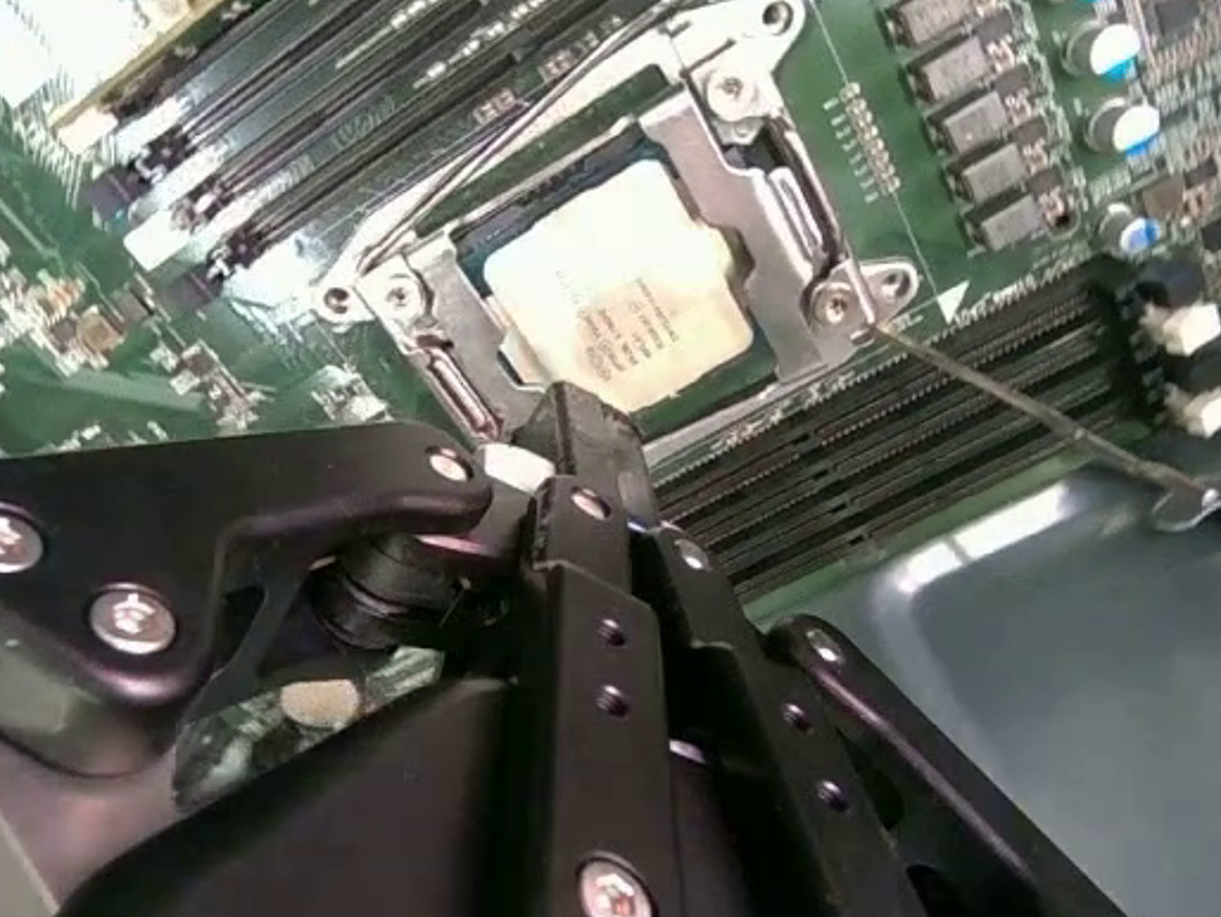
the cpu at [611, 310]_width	4.7 centimeters.
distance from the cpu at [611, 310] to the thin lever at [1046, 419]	9.8 centimeters.
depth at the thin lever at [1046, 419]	19.9 centimeters.
